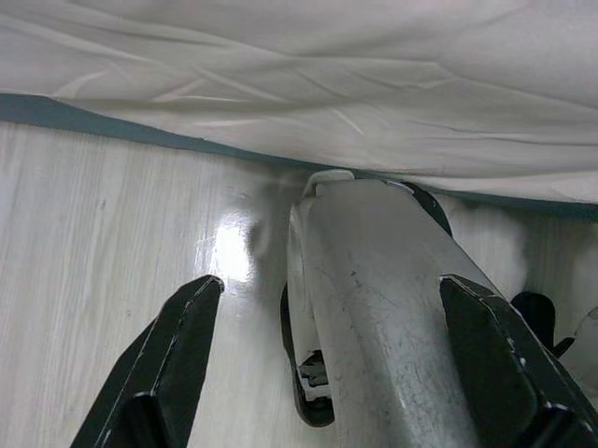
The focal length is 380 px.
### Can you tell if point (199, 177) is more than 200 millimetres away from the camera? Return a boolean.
True

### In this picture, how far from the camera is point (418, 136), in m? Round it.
0.26 metres.

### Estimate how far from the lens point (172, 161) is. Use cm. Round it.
52 centimetres.

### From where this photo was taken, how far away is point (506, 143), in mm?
249 millimetres.

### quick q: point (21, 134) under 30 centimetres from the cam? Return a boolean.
False

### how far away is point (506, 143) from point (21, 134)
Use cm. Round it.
57 centimetres.

